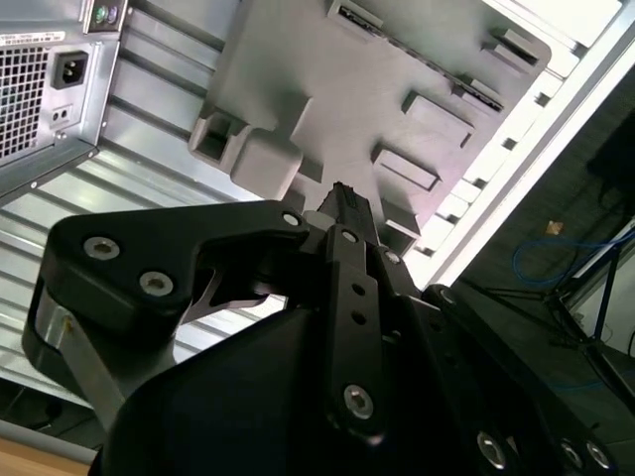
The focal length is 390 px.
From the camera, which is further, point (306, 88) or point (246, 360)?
point (306, 88)

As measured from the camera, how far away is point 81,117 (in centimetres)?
31.9

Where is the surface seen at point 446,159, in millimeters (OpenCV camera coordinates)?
(108, -63, 326)

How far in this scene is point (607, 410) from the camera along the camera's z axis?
161.5 cm

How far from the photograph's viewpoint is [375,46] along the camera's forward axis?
288 mm

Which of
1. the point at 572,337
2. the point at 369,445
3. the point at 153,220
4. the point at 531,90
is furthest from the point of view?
the point at 572,337

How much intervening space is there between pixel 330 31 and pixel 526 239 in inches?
47.17

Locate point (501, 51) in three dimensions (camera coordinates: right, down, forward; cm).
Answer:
(12.6, -12.5, 26.4)

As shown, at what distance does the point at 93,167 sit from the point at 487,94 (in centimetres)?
33.5

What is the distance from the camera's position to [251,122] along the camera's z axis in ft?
1.055

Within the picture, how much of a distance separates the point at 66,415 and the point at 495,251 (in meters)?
1.981

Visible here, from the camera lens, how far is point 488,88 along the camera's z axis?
27.6 centimetres

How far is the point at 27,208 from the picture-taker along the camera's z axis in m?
0.380

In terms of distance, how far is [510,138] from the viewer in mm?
321

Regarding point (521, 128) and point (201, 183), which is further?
point (201, 183)

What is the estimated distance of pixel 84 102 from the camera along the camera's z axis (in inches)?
12.30

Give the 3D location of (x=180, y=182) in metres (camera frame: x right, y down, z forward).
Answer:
(-0.124, -0.047, 0.357)

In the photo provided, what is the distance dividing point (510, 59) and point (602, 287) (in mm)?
1183

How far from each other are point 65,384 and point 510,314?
59.32 inches

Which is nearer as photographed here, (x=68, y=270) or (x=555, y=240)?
(x=68, y=270)

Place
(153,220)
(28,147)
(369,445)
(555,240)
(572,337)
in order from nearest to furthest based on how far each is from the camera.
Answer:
(369,445)
(153,220)
(28,147)
(572,337)
(555,240)

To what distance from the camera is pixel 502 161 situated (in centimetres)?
33.0

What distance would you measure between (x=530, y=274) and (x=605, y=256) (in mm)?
290
